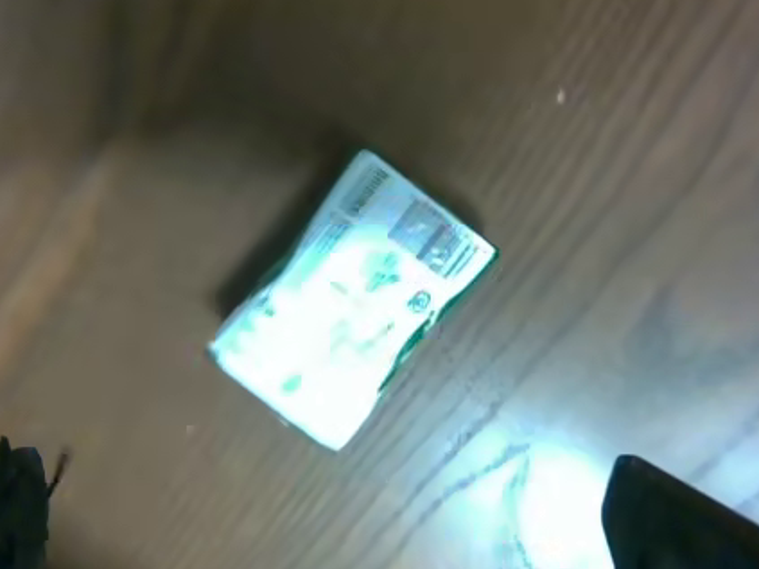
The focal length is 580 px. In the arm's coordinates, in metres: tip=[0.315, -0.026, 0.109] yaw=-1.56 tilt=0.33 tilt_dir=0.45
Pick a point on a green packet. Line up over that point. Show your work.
Green packet: pixel (313, 343)
Spot straight below the gripper: (368, 360)
Error right in the picture ≈ -0.017 m
Error up in the picture ≈ 0.005 m
Picture right, in the arm's axes = (cos(yaw), sin(yaw)) = (cos(-1.56), sin(-1.56)) = (0.011, -1.000)
Picture up, in the arm's axes = (-sin(yaw), cos(yaw)) = (1.000, 0.011)
Move = error right × picture right + error up × picture up = -0.017 × (0.011, -1.000) + 0.005 × (1.000, 0.011) = (0.005, 0.017) m
Goal = tip + move = (0.315, -0.026) + (0.005, 0.017) = (0.320, -0.009) m
Distance to move = √(0.005² + 0.017²) = 0.018 m
Lined up to begin with (within 0.02 m)? 0.018 < 0.02, so yes
